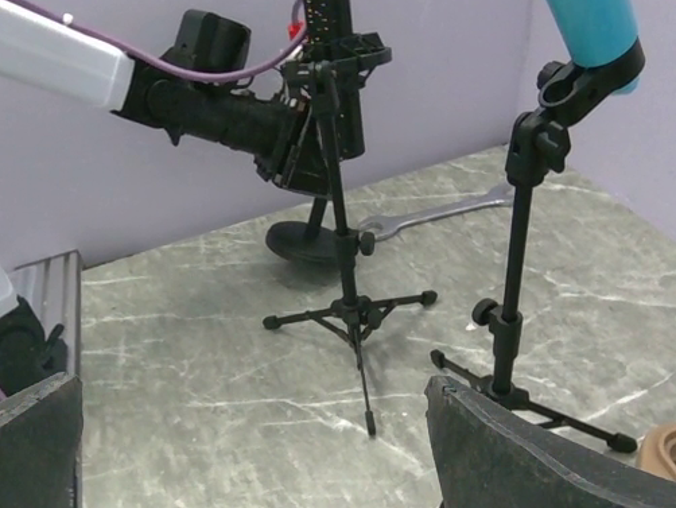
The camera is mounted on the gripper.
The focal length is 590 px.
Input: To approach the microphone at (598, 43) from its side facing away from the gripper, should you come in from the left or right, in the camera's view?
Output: right
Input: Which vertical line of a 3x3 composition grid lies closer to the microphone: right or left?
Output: right
